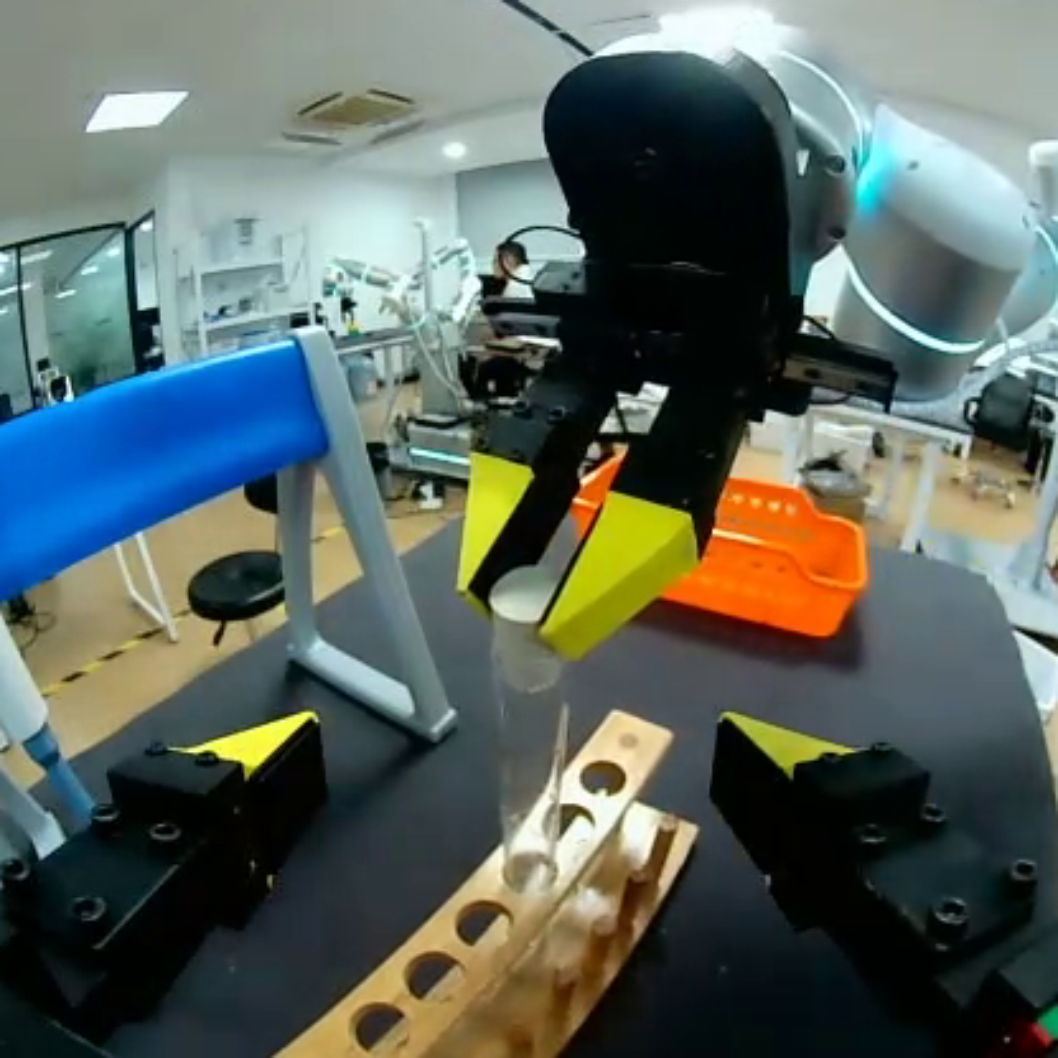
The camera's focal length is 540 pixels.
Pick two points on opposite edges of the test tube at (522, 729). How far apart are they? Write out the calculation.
Real size ≈ 1.7 cm
Edges: (498, 731), (564, 727)
Size in pixels = sqrt((564 - 498)^2 + (731 - 727)^2) = 66 px
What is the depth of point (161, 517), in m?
0.213
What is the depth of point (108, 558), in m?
2.190
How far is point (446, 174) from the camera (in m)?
5.462
